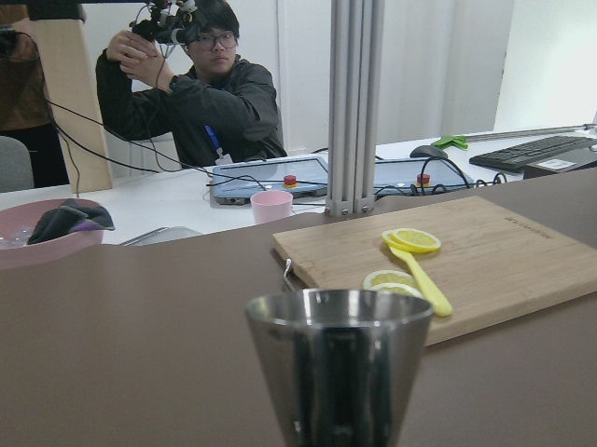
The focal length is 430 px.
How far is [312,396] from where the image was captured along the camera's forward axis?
4.65 inches

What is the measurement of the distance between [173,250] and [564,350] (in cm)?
43.6

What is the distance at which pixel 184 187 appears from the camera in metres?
1.098

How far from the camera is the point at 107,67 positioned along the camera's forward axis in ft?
3.684

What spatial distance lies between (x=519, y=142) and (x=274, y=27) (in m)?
1.574

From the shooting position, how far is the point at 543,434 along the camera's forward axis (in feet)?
0.967

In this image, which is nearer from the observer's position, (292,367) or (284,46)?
(292,367)

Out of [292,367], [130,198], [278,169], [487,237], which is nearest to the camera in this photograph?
[292,367]

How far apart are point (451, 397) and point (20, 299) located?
1.430 ft

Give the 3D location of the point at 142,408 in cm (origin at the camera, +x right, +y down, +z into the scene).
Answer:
(-11.7, 13.6, 32.3)

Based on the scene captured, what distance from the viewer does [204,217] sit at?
0.921 m

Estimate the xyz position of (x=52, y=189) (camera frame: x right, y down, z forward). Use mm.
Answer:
(-635, -94, 1116)

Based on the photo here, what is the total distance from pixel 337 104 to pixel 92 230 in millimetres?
402

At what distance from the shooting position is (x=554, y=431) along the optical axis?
0.974 feet

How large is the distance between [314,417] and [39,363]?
343 mm

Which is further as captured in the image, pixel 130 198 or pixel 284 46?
pixel 284 46

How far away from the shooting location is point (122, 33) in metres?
1.051

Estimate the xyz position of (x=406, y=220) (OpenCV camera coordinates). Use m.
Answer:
(0.144, -0.008, 0.583)

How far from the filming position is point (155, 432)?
30.4 centimetres

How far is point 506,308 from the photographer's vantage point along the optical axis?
40.2 centimetres

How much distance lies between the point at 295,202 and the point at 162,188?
0.365 m

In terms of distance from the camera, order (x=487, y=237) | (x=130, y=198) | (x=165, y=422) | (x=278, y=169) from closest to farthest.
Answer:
1. (x=165, y=422)
2. (x=487, y=237)
3. (x=130, y=198)
4. (x=278, y=169)
